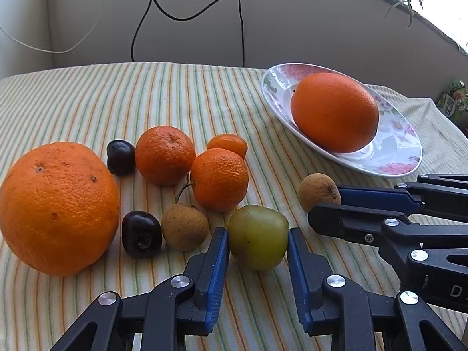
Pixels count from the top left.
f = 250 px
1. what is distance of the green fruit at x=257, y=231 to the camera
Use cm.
11.2 cm
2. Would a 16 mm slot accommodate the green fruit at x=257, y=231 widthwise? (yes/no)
no
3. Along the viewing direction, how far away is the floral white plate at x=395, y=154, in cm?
21.7 cm
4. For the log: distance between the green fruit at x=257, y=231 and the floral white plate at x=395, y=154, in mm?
178 mm
